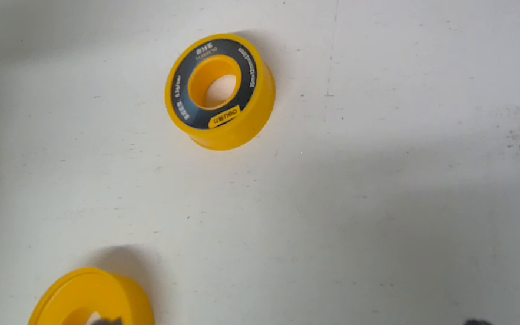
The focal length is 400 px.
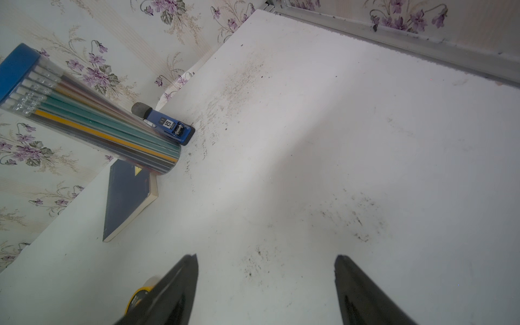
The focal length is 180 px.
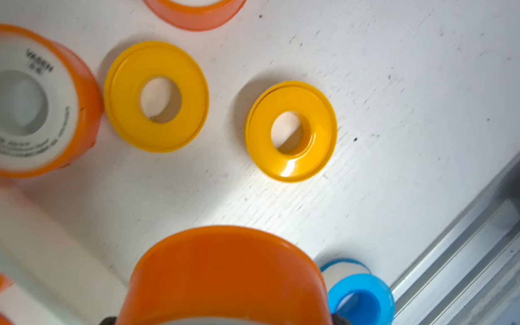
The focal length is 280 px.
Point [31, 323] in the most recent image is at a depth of sixteen centimetres.
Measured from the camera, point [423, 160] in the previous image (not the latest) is sixteen centimetres away.
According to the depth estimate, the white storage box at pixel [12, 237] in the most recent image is eleven centimetres from the camera.
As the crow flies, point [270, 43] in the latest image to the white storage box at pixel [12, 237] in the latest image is sixteen centimetres.
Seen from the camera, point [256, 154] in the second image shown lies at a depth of twenty-five centimetres.
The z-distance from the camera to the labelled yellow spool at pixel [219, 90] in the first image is twenty-one centimetres.
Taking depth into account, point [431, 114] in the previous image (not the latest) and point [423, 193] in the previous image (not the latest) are eight centimetres apart.
